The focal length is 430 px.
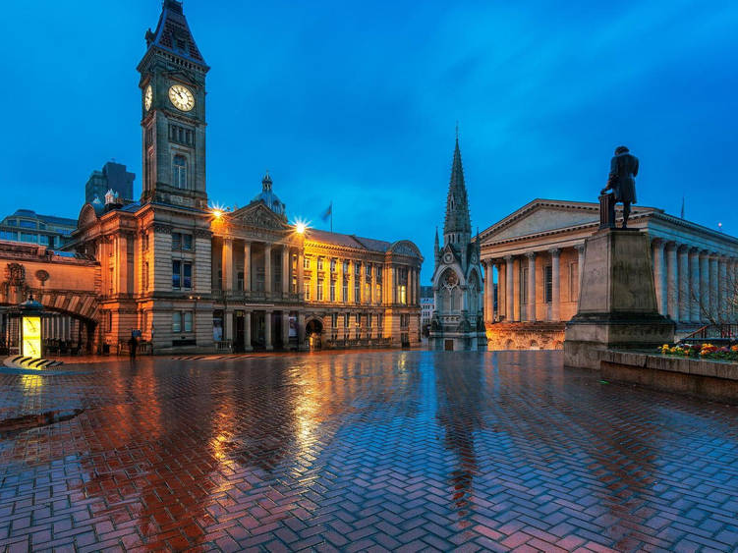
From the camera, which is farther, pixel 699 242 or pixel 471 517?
pixel 699 242

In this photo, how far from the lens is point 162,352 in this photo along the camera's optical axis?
37281 mm

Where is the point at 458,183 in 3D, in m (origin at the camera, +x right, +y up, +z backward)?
(9.16, 9.50, -43.44)

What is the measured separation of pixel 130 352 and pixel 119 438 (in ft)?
97.7

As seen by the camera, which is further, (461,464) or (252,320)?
(252,320)

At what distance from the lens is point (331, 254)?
194 ft

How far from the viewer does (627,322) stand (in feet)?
46.2

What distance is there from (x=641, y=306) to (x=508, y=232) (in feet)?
143

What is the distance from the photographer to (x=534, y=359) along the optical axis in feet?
68.4

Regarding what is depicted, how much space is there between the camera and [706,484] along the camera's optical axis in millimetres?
4932

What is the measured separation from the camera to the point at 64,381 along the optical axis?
15.9 metres

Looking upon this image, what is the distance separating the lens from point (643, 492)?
189 inches

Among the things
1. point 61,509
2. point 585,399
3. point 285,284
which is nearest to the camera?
point 61,509

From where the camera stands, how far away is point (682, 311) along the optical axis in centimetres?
4857

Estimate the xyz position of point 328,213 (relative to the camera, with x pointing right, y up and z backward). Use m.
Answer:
(-5.69, 8.98, -61.79)

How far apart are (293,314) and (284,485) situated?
46341mm

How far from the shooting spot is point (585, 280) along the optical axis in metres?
15.9

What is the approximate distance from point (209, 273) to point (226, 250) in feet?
13.0

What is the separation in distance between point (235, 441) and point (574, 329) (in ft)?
43.2

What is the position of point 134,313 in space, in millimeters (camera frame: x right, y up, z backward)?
(-21119, -3381, -39652)

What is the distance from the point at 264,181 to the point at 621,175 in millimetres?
64417

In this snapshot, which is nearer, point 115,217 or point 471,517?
point 471,517

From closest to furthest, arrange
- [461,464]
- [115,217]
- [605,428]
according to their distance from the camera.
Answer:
[461,464] → [605,428] → [115,217]
